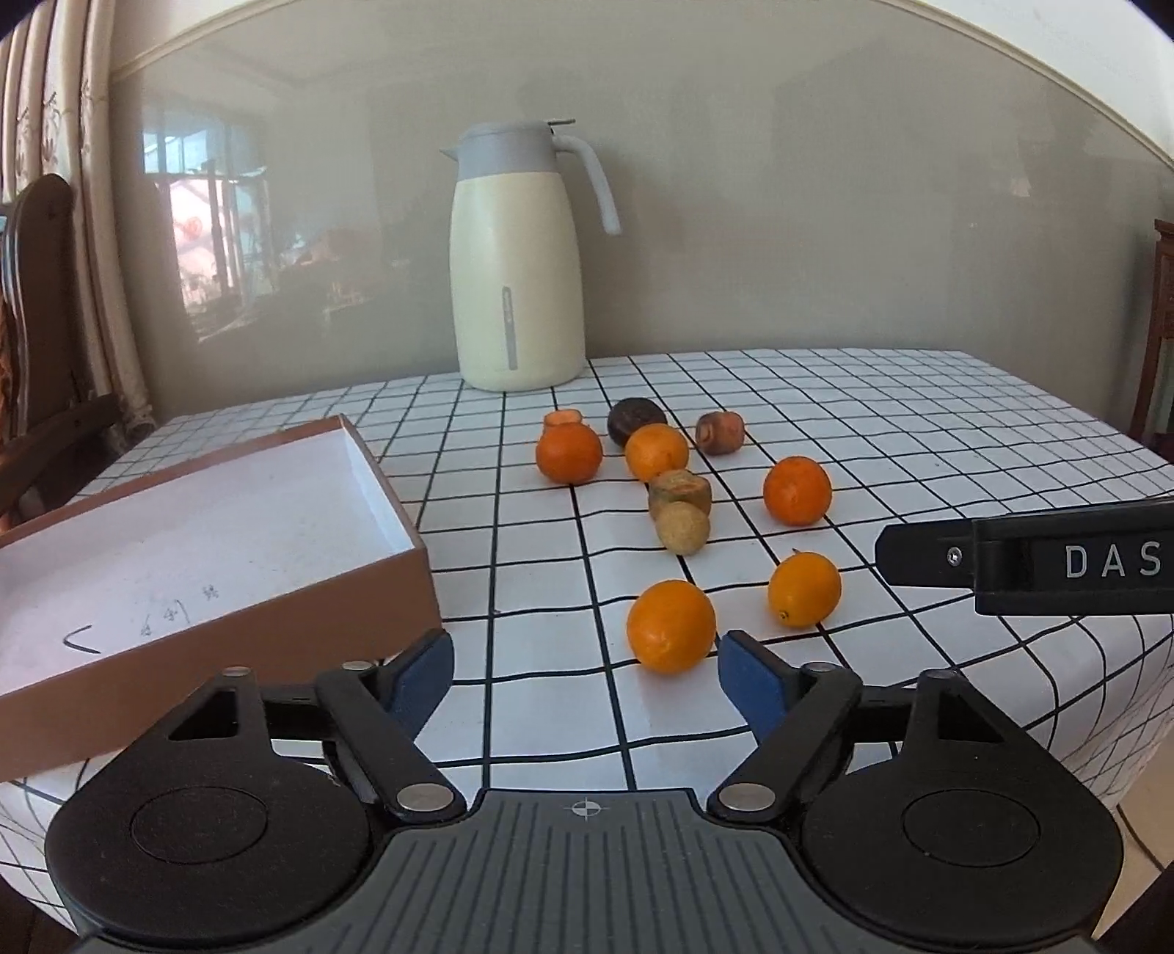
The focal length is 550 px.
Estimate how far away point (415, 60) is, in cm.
45.4
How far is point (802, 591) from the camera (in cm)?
20.8
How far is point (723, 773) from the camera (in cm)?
16.0
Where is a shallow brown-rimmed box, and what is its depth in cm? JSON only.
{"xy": [275, 555], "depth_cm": 28.0}
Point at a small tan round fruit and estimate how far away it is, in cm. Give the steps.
Location: (682, 528)
Edge pixels: (659, 515), (705, 542)
Size in the image = √((705 - 659)² + (542 - 515)²) = 53 px
True size ≈ 2.6 cm
Depth = focal length × true size / size in the image = 550 × 2.6 / 53 = 27.0 cm
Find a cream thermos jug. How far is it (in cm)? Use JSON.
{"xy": [515, 276], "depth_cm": 46.6}
